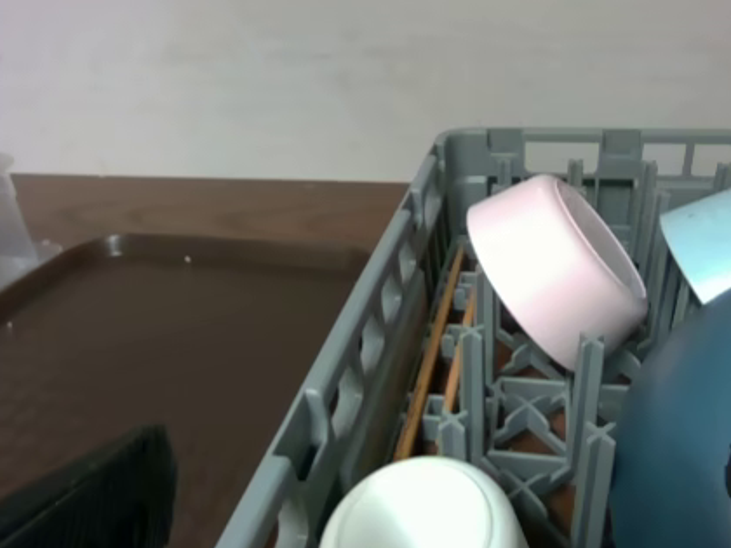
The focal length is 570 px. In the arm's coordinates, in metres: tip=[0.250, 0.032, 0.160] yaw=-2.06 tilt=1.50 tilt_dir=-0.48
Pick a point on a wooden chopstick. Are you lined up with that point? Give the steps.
Wooden chopstick: at (411, 427)
Going straight down, the gripper lands: below the picture
Error right in the picture ≈ -0.029 m
Error up in the picture ≈ 0.156 m
Picture right, in the arm's axes = (cos(yaw), sin(yaw)) = (cos(-2.06), sin(-2.06)) = (-0.470, -0.883)
Picture up, in the arm's axes = (-sin(yaw), cos(yaw)) = (0.883, -0.470)
Move = error right × picture right + error up × picture up = -0.029 × (-0.470, -0.883) + 0.156 × (0.883, -0.470) = (0.151, -0.048) m
New position = tip + move = (0.250, 0.032) + (0.151, -0.048) = (0.401, -0.016) m
Length of the move = √(0.151² + (-0.048)²) = 0.158 m
Lined up (within 0.02 m)? 0.158 ≥ 0.02, so no
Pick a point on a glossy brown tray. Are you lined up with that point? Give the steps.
Glossy brown tray: at (160, 327)
Going straight down, the gripper lands: below the picture
Error right in the picture ≈ -0.222 m
Error up in the picture ≈ 0.273 m
Picture right, in the arm's axes = (cos(yaw), sin(yaw)) = (cos(-2.06), sin(-2.06)) = (-0.470, -0.883)
Picture up, in the arm's axes = (-sin(yaw), cos(yaw)) = (0.883, -0.470)
Move = error right × picture right + error up × picture up = -0.222 × (-0.470, -0.883) + 0.273 × (0.883, -0.470) = (0.345, 0.068) m
New position = tip + move = (0.250, 0.032) + (0.345, 0.068) = (0.595, 0.100) m
Length of the move = √(0.345² + 0.068²) = 0.352 m
Lined up (within 0.02 m)? 0.352 ≥ 0.02, so no
